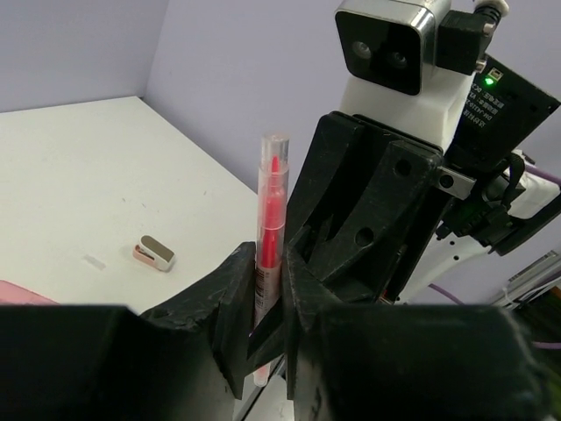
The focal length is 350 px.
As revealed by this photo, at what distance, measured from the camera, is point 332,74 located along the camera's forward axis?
703mm

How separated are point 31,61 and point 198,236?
45.8 centimetres

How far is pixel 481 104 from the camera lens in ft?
0.642

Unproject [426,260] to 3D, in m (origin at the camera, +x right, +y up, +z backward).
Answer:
(0.211, -0.067, -0.496)

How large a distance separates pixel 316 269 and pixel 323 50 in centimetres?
64.9

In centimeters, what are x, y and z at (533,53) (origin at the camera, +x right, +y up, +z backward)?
(40.4, 25.7, -54.4)

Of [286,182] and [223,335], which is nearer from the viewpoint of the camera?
[223,335]

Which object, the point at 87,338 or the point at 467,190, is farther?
the point at 467,190

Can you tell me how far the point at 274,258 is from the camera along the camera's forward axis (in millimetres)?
132

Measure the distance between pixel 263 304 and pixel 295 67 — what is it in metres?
0.684

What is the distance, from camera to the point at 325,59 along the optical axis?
0.698 m

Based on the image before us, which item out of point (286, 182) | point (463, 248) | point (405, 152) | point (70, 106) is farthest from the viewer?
point (70, 106)

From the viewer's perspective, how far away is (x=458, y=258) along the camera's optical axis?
48.8 cm

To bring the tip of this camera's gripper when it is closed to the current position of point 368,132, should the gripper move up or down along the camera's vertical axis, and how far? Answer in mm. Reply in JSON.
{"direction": "up", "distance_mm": 55}

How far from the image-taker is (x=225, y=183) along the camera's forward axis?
0.833 m

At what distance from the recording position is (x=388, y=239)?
16.2 centimetres

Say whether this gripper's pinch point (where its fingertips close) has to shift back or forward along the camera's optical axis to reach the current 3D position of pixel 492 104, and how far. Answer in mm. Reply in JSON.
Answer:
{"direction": "forward", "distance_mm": 44}

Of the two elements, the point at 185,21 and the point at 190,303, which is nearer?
the point at 190,303

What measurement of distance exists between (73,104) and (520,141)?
869 mm

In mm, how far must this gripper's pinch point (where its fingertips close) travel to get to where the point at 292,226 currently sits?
23

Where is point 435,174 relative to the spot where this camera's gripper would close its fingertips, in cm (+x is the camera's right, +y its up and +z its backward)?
(7.5, 3.4, -0.3)

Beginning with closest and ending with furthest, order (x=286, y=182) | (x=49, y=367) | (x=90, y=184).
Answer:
(x=49, y=367) < (x=286, y=182) < (x=90, y=184)

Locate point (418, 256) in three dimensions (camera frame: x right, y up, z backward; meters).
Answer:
(0.072, -0.022, -0.180)

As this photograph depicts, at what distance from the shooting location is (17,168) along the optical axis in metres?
0.586

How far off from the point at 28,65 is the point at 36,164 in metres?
0.200

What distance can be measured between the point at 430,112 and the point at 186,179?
2.236 feet

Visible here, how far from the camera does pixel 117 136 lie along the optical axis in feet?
2.524
